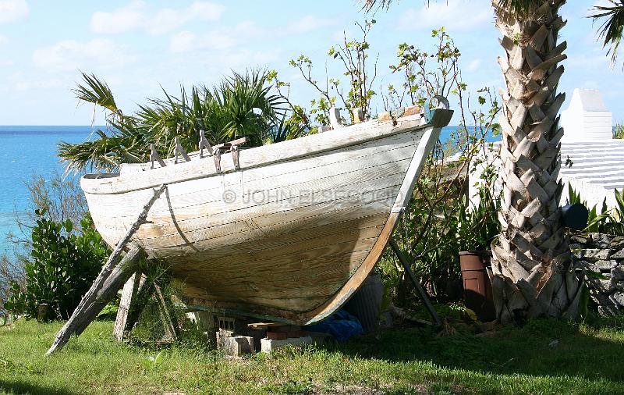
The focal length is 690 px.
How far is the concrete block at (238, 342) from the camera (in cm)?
680.9
